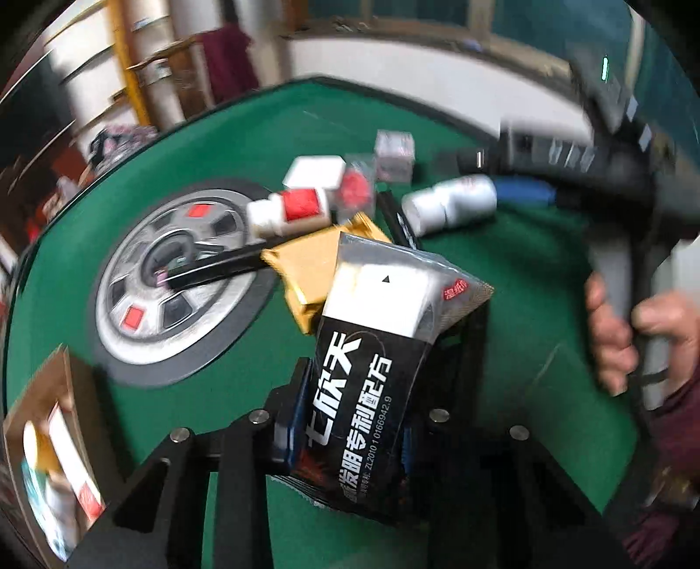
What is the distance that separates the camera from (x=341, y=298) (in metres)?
0.099

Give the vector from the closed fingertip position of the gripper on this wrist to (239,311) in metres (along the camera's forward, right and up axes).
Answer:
(0.029, -0.068, 0.024)

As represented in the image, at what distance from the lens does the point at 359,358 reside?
0.089m

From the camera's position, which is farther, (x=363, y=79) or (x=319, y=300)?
(x=363, y=79)

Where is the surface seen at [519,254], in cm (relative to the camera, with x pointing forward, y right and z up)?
(17.9, 13.3, 3.1)

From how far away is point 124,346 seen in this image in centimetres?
14.5

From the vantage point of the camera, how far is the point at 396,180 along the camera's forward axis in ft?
0.743

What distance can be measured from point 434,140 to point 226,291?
0.931 feet

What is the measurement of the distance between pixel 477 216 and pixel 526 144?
0.322ft

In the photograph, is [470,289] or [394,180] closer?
[470,289]

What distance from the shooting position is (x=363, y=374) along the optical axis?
87mm

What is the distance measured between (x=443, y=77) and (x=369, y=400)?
1252 mm

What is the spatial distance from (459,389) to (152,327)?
20.3 centimetres

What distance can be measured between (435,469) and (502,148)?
0.471 feet

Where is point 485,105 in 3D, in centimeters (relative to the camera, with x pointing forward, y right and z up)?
(76.4, 53.8, 74.5)

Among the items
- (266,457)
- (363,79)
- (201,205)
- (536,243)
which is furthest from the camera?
(363,79)

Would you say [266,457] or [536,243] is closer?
[266,457]

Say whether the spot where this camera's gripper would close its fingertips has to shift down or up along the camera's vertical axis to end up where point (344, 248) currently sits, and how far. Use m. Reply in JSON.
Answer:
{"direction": "up", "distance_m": 0.053}

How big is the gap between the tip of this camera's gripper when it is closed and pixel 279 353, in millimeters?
41

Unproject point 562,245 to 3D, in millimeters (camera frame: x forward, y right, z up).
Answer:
(185, 193, 45)

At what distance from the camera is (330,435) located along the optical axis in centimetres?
8.6

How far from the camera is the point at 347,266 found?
10.2 cm

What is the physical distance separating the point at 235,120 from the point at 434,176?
0.343m

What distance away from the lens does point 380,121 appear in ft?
1.013

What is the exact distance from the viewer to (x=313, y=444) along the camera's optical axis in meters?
0.087

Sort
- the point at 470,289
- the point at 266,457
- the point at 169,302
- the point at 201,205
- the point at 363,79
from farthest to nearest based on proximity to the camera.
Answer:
the point at 363,79 > the point at 201,205 > the point at 169,302 > the point at 470,289 > the point at 266,457

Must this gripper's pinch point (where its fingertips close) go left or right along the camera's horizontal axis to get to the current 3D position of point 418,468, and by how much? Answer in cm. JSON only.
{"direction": "right", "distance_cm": 2.0}
